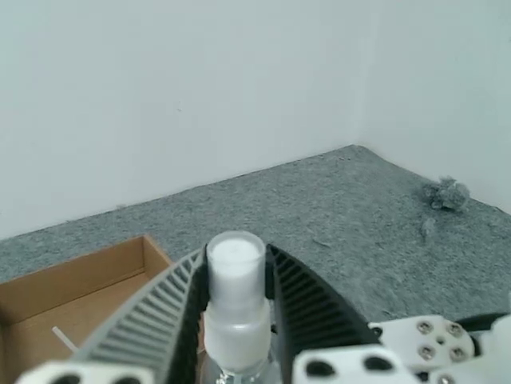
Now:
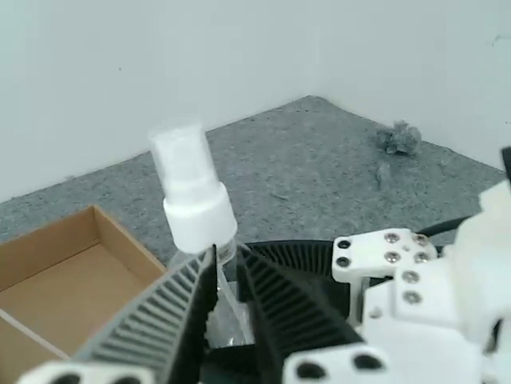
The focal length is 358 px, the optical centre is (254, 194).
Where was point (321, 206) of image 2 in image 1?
[363, 256]
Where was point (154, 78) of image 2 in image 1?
[208, 120]
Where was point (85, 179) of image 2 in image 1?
[134, 209]
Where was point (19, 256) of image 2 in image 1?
[70, 277]
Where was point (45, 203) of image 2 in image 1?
[96, 229]
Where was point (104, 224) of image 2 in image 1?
[151, 254]
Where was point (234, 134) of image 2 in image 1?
[277, 177]
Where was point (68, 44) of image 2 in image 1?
[137, 86]
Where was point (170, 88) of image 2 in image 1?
[221, 130]
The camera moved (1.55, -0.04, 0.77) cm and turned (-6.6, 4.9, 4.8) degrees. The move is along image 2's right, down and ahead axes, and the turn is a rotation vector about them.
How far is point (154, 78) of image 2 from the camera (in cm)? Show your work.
Same point in image 1: (208, 120)
Lens distortion: small
Without the rotation = (208, 120) rotated by (6.6, -4.9, -4.8) degrees = (166, 80)
Disparity in x = 166 - 154 = 12 px
Pixels from centre = 166 - 254 = -88 px
Depth = (focal length * move right - pixels from centre * move ahead) / disparity = (358 * 1.55 - (-88) * 0.77) / 12 = (554.9 - (-67.76)) / 12 = 622.66 / 12 = 51.9 cm
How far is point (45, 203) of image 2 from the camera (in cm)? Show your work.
Same point in image 1: (96, 229)
Lens distortion: small
Without the rotation = (96, 229) rotated by (6.6, -4.9, -4.8) degrees = (61, 203)
Disparity in x = 61 - 45 = 16 px
Pixels from centre = 61 - 254 = -193 px
Depth = (focal length * move right - pixels from centre * move ahead) / disparity = (358 * 1.55 - (-193) * 0.77) / 16 = (554.9 - (-148.61)) / 16 = 703.51 / 16 = 44.0 cm
